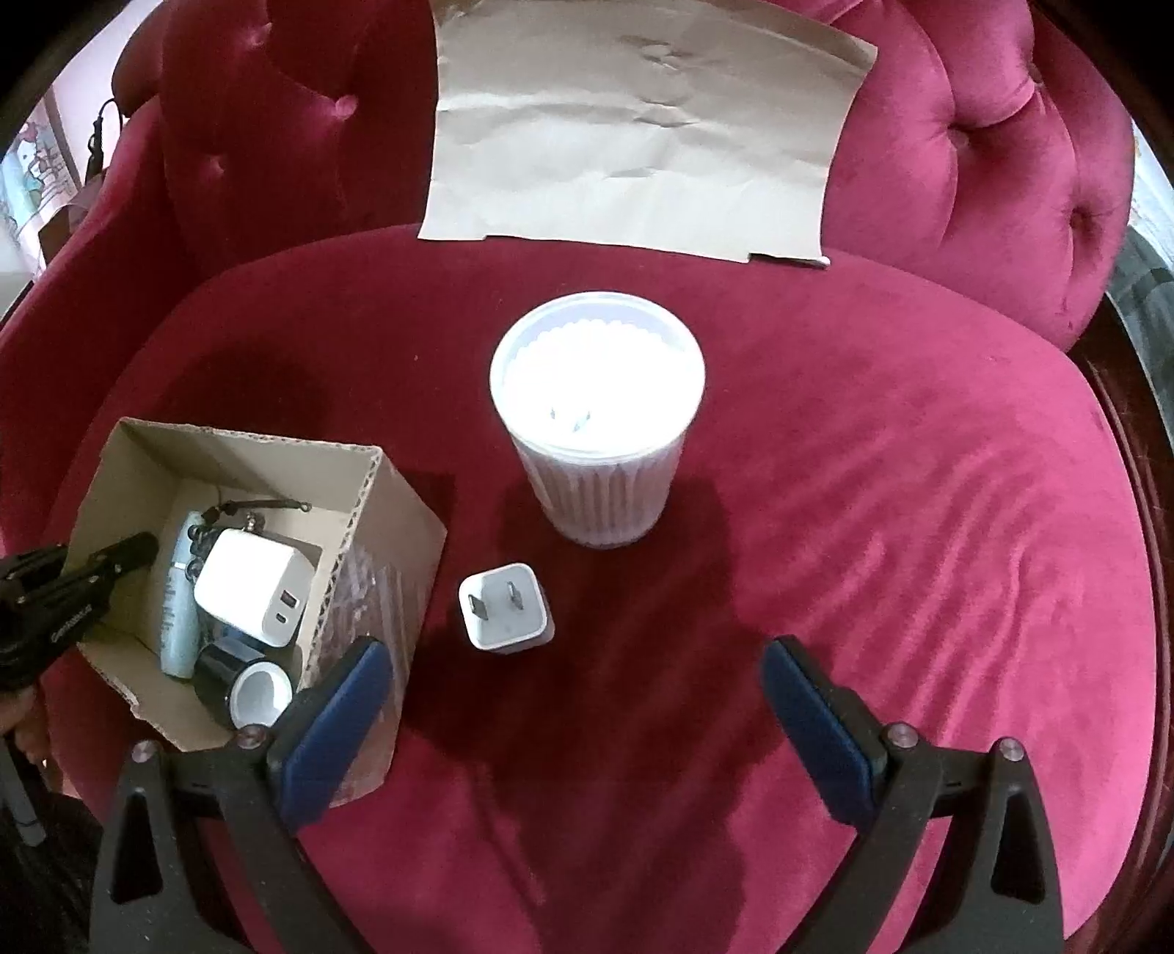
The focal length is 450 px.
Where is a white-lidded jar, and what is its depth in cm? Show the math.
Location: (596, 382)
Endpoints: (490, 380), (682, 445)
Apparent size = √((682 - 490)² + (445 - 380)²) = 203 px
Actual size ≈ 5.7 cm
Depth = focal length · actual size / apparent size = 450 · 5.7 / 203 = 12.6 cm
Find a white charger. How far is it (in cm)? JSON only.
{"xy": [254, 581], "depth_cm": 15.2}
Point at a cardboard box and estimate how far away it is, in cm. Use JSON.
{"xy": [373, 541], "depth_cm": 12.9}
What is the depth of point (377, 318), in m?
0.257
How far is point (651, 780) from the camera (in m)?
0.147
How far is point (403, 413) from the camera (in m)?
0.220
